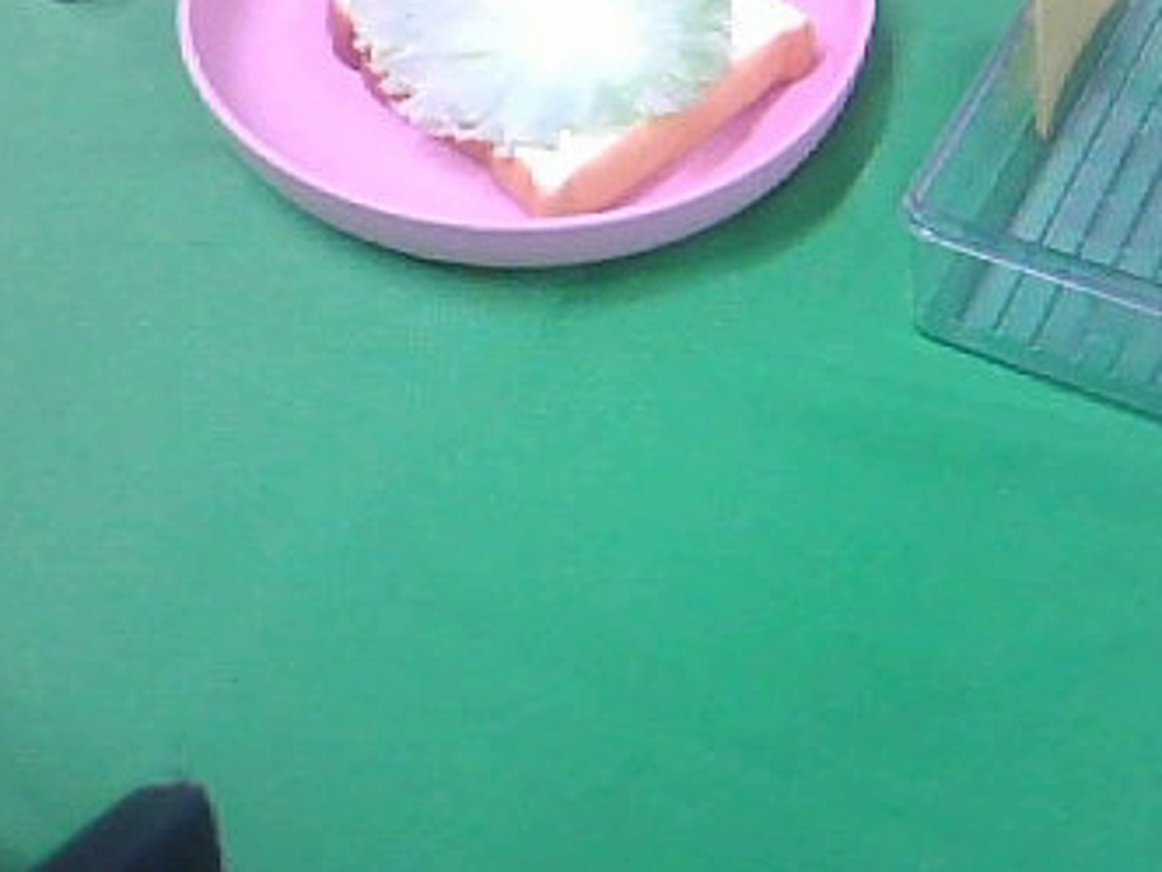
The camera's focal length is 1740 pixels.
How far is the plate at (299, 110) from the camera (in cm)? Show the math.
Real size: about 20.1 cm
Opposite edges: (180, 26), (869, 26)
Apparent size = 869 - 180 = 689 px
Distance = focal length * real size / apparent size = 1740 * 20.1 / 689 = 50.8 cm
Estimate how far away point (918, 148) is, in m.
0.52
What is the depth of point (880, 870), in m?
0.37
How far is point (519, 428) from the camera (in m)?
0.45
